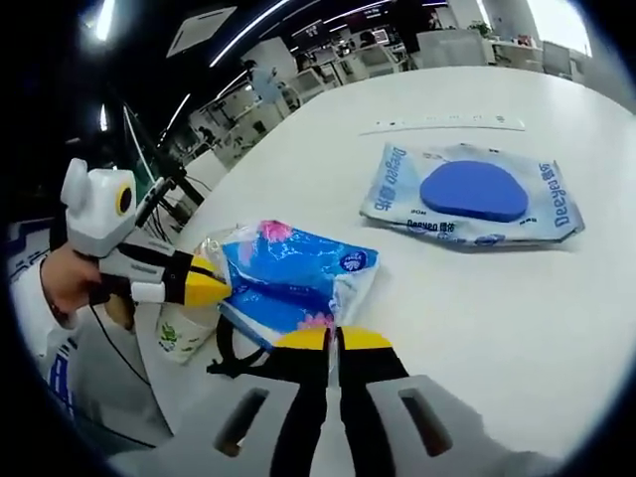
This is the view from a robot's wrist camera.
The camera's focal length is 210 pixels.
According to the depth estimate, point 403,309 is 5.5in from the camera.
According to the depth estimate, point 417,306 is 5.3in from the camera.
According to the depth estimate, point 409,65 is 74.2in from the camera.
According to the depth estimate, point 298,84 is 93.8in from the camera.
